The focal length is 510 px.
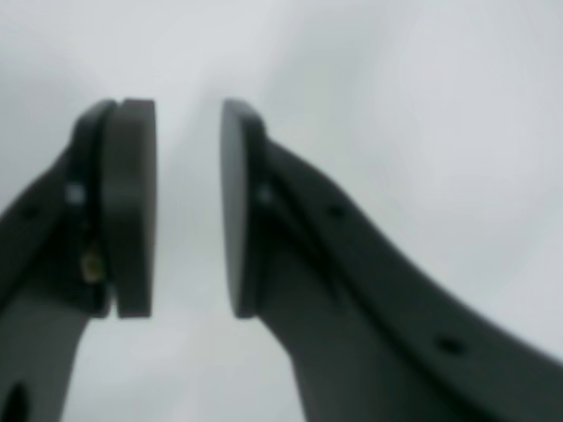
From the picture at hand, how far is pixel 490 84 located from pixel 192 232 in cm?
14.0

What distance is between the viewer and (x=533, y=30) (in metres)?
0.237

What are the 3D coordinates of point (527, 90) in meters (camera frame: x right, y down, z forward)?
(0.101, -0.052, 0.233)

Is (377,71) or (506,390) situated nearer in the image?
(506,390)

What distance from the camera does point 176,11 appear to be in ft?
0.714

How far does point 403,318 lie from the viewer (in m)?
0.066

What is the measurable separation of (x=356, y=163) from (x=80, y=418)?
0.147m

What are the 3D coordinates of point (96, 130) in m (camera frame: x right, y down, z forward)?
(-0.034, -0.015, 0.089)

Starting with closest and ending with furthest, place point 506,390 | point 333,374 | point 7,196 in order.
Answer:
1. point 506,390
2. point 333,374
3. point 7,196

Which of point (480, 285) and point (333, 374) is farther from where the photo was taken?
point (480, 285)

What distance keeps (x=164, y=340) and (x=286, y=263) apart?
0.127m

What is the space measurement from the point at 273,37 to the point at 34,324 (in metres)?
0.180

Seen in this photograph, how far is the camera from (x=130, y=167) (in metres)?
0.084

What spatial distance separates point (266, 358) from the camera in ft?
0.672

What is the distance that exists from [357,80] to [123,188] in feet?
0.530

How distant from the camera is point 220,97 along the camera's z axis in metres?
0.215

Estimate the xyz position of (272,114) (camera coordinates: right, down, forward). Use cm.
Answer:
(-0.5, -4.1, 21.6)

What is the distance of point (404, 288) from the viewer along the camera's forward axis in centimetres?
7.1

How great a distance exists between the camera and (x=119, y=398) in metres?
0.193

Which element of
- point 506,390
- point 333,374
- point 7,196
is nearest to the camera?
point 506,390

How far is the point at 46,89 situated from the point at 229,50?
0.268 feet

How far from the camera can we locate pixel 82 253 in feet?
0.276

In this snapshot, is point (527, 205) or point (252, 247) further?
point (527, 205)
